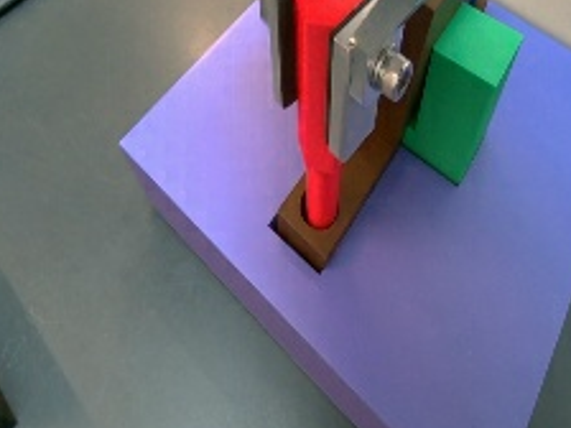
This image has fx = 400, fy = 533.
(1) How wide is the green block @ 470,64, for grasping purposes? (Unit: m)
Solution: 0.030 m
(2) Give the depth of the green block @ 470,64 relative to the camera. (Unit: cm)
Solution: 17.2 cm
